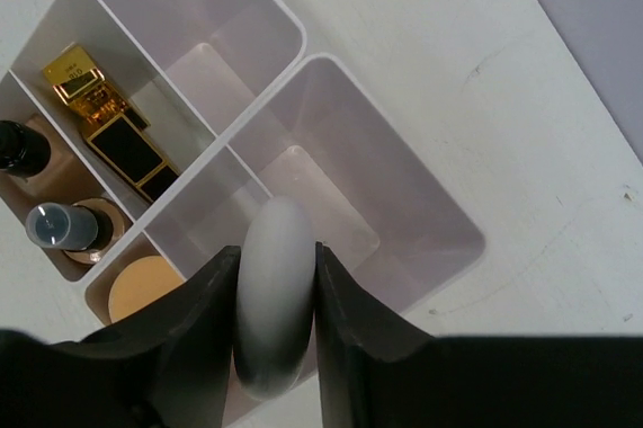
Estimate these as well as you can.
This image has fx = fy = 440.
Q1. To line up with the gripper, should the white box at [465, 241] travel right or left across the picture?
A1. left

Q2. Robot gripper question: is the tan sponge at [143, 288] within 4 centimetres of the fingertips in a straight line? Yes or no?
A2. no

